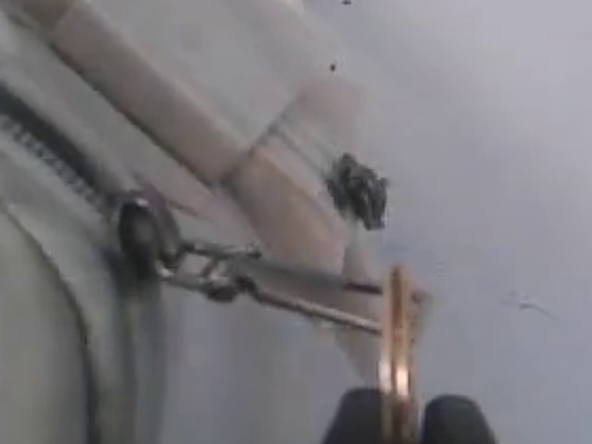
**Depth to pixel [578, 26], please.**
356 mm or so.

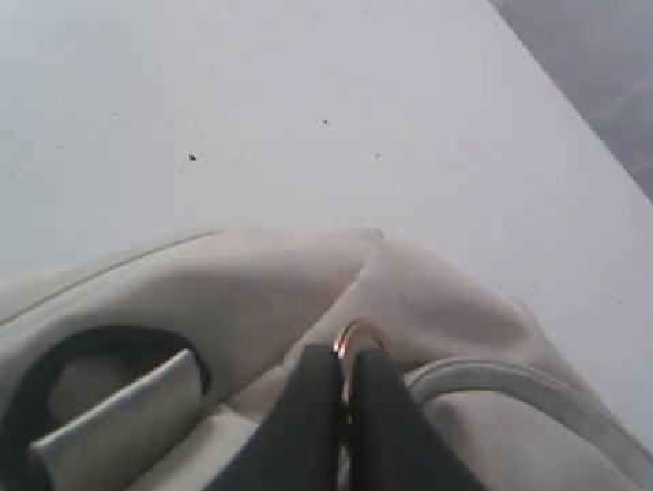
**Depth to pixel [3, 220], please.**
344 mm or so.

